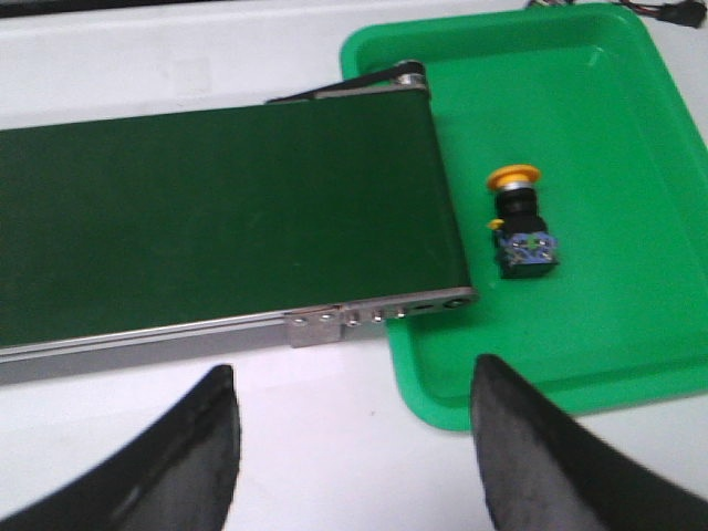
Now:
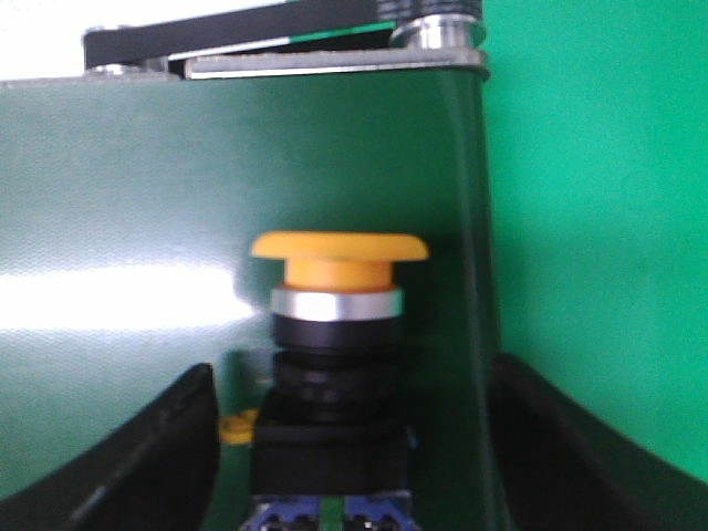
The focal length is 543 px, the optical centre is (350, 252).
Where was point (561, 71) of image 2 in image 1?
[471, 113]
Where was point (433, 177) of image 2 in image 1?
[410, 122]
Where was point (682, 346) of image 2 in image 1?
[559, 230]
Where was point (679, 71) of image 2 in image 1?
[531, 109]
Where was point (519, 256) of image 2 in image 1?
[464, 193]
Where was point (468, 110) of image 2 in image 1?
[421, 99]
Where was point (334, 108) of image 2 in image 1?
[367, 101]
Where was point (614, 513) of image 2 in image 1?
on the gripper
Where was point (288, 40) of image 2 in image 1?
[344, 85]
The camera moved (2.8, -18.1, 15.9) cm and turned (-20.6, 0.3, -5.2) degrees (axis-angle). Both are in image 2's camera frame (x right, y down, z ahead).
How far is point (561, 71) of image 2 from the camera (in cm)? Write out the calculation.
In image 1: (471, 113)
Lens distortion: small
Without the rotation = (471, 113) rotated by (20.6, -0.3, 5.2) degrees = (513, -112)
Disparity in y = -112 − 71 = -183 px
Pixels from centre = -112 − 252 = -364 px
Depth = (focal length × move down − pixels from centre × move ahead) / disparity = (543 × (-18.1) − (-364) × 15.9) / (-183) = (-9828.3 − (-5787.6)) / (-183) = -4040.7 / (-183) = 22.1 cm
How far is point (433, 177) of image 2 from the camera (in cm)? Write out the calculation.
In image 1: (410, 122)
Lens distortion: small
Without the rotation = (410, 122) rotated by (20.6, -0.3, 5.2) degrees = (441, -107)
Disparity in y = -107 − 177 = -284 px
Pixels from centre = -107 − 252 = -359 px
Depth = (focal length × move down − pixels from centre × move ahead) / disparity = (543 × (-18.1) − (-359) × 15.9) / (-284) = (-9828.3 − (-5708.1)) / (-284) = -4120.2 / (-284) = 14.5 cm
